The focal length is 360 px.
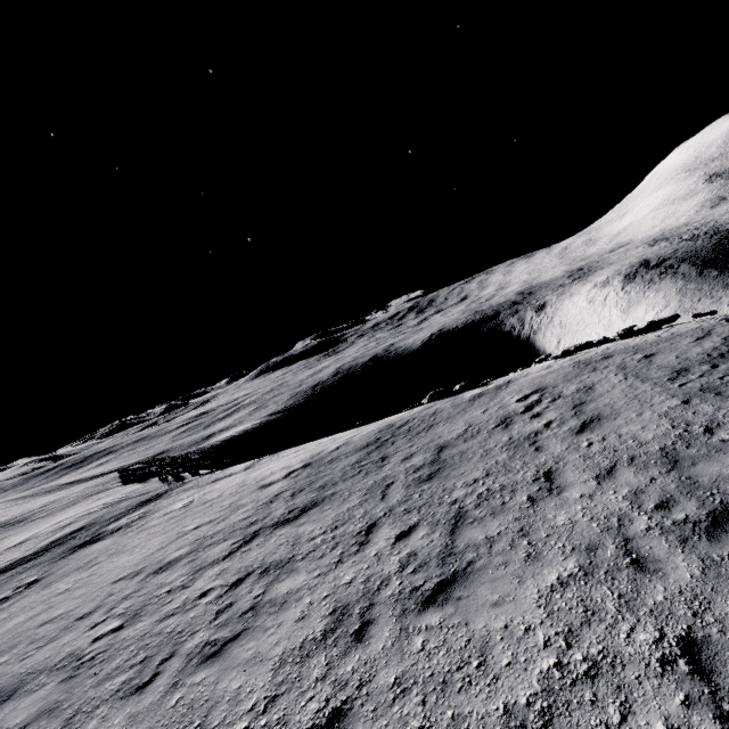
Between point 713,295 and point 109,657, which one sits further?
point 713,295

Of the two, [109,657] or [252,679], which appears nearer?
[252,679]

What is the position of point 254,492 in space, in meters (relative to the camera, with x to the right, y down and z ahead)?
(-4.39, 5.12, 14.56)

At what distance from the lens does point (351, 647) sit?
17.9 ft

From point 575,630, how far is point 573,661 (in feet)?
1.30

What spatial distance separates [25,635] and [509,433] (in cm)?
1480

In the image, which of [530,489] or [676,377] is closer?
[530,489]

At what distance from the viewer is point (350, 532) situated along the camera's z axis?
8688 mm

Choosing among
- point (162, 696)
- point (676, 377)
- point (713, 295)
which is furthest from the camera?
point (713, 295)

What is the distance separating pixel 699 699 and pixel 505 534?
3.20m

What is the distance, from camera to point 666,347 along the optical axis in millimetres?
12680

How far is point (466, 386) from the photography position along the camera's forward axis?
1914cm

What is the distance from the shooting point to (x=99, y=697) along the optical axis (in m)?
6.57

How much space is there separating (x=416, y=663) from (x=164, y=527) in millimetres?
13464

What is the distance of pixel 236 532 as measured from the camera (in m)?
11.4

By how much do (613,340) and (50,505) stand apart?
48744 millimetres

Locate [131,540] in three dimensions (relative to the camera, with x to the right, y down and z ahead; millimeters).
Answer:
(-9456, 7144, 14797)

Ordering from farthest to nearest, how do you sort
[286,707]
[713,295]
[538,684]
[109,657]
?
[713,295]
[109,657]
[286,707]
[538,684]

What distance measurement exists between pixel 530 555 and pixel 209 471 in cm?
2775

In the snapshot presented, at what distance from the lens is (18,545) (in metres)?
23.0

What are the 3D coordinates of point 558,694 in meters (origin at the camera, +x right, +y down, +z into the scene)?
(2.06, 3.49, 3.86)

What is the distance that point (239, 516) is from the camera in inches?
496

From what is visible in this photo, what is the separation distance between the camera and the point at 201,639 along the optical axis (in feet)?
23.0
